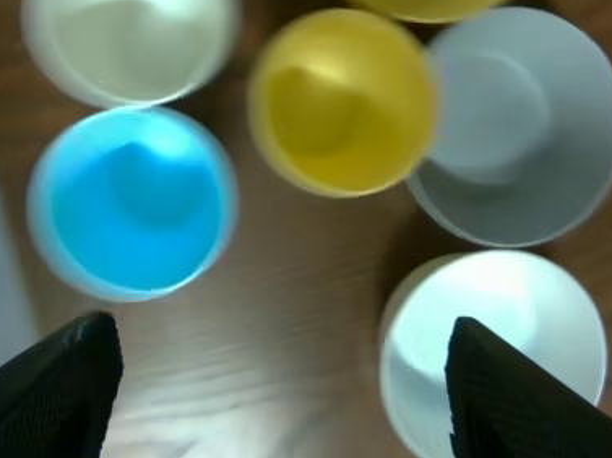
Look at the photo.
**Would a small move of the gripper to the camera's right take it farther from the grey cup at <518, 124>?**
no

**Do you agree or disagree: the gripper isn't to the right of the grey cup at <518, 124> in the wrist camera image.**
agree

